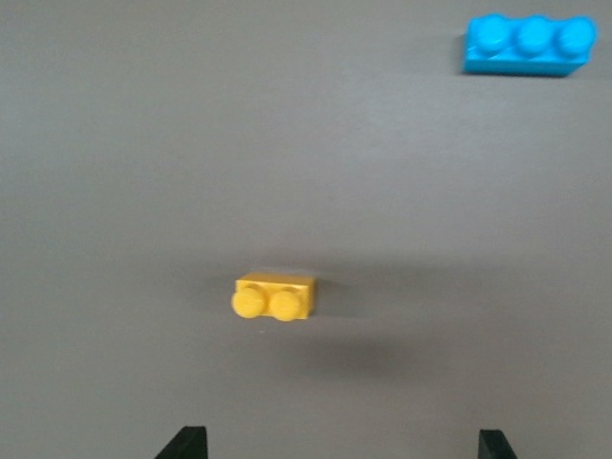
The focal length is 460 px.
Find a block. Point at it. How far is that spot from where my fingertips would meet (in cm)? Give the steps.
Where the fingertips would meet: pixel (344, 438), depth ~ 16.4 cm
Block: pixel (534, 45), depth ~ 34.3 cm
Ahead = object depth - fingertip depth = 34.3 - 16.4 = 17.9 cm
Right of the fingertips ~ 13.1 cm
Down from the fingertips ~ -22.7 cm
Straight-line distance = sqrt(ahead**2 + right**2 + down**2) = sqrt(17.9**2 + 13.1**2 + (-22.7)**2) = 31.7 cm
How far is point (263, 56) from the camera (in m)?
0.402
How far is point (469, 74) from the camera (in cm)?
39.9
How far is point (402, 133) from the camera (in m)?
0.409
